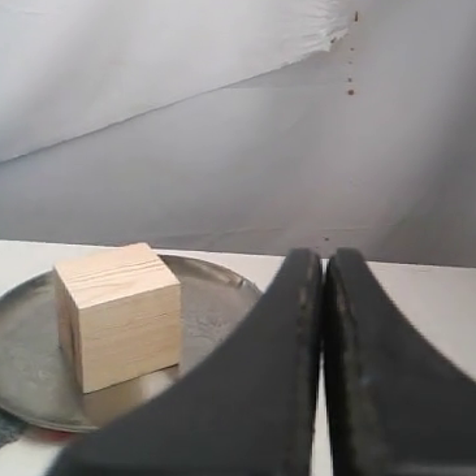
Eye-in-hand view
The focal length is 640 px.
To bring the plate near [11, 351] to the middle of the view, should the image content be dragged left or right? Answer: Right
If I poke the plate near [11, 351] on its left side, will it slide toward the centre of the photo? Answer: Yes
